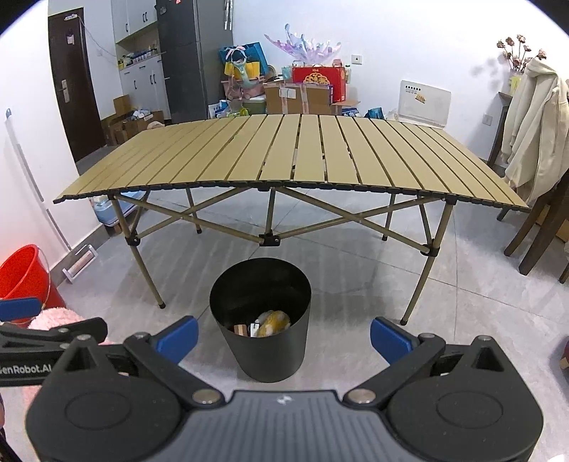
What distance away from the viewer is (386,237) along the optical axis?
110.5 cm

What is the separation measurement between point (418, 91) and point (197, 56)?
1.93m

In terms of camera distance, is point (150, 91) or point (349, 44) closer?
point (349, 44)

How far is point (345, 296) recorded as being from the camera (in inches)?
34.96

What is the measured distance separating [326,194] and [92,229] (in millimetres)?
1258

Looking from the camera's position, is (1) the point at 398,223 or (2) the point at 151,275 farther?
(1) the point at 398,223

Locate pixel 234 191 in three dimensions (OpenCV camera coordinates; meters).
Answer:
(-0.111, -0.140, 0.553)

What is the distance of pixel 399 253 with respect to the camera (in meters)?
1.03

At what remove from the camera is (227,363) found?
0.72 m

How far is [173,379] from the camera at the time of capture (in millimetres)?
61

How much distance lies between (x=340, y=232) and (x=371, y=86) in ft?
5.27

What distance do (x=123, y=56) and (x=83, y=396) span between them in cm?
411.3

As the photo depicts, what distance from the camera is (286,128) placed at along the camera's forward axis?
714mm

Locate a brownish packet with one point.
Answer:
(240, 328)

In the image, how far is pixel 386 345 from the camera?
0.371 feet

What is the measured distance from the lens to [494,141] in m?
1.55

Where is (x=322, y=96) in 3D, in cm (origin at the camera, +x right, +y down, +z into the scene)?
(24.8, -109.9, 157.3)

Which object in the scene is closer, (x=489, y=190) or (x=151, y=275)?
(x=489, y=190)
